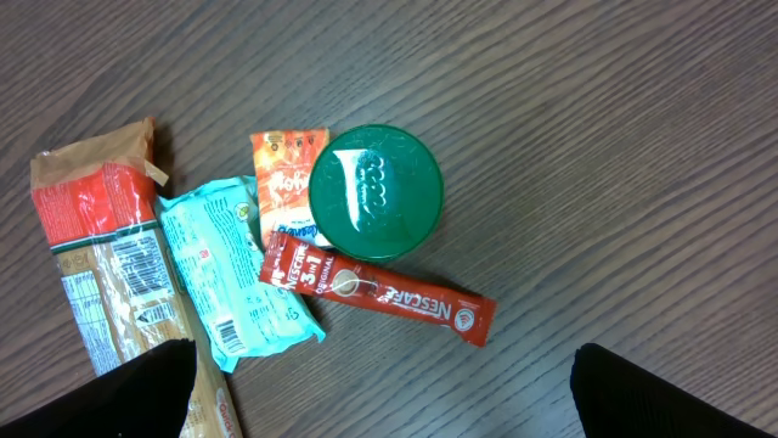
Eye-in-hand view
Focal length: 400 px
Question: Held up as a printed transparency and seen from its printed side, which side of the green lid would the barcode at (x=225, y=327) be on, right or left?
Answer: left

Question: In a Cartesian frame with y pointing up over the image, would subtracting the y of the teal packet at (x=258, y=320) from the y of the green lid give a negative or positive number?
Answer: positive

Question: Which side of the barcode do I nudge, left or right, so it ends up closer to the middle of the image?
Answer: left

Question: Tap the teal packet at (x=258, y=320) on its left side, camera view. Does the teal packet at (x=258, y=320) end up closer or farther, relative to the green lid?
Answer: closer

